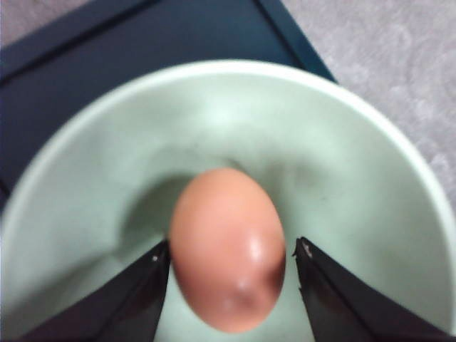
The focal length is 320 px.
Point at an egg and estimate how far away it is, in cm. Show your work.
Location: (226, 240)
Endpoints: (171, 259), (284, 242)
Size in pixels = √((284 - 171)² + (259 - 242)²) = 114 px
Actual size ≈ 3.9 cm
Depth = focal length · actual size / size in pixels = 320 · 3.9 / 114 = 10.9 cm
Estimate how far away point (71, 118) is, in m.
0.147
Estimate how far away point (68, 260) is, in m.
0.106
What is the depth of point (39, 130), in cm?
14.5
